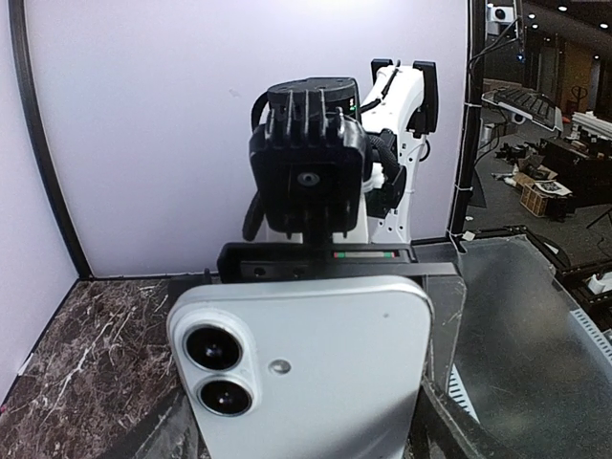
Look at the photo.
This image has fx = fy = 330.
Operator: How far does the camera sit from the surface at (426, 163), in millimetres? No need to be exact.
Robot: 712
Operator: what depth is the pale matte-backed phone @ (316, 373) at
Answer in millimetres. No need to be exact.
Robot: 82
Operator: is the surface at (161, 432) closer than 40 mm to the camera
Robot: No.
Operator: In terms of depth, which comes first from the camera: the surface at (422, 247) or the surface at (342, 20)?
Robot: surface at (342, 20)
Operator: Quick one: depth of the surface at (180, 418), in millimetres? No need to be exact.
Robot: 80
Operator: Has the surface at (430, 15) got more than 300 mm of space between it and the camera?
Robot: Yes.
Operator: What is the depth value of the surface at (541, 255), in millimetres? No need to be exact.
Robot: 709
